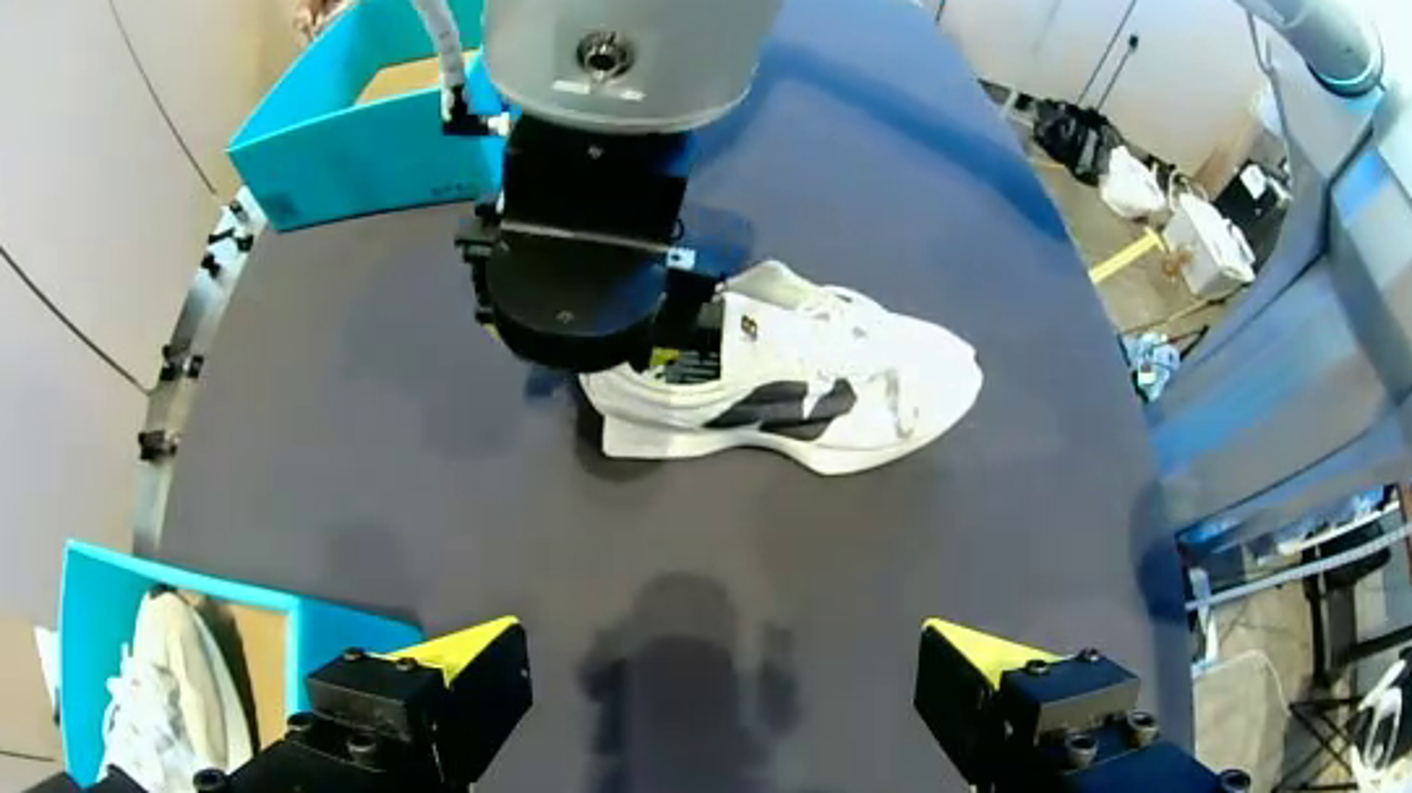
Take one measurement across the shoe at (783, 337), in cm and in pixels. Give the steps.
True span ≈ 12.1 cm
Edge pixels: (775, 448), (789, 269)
Apparent span = √((789 − 775)² + (448 − 269)²) = 180 px
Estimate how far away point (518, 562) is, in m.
0.350
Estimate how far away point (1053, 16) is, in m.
1.493
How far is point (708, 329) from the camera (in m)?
0.322
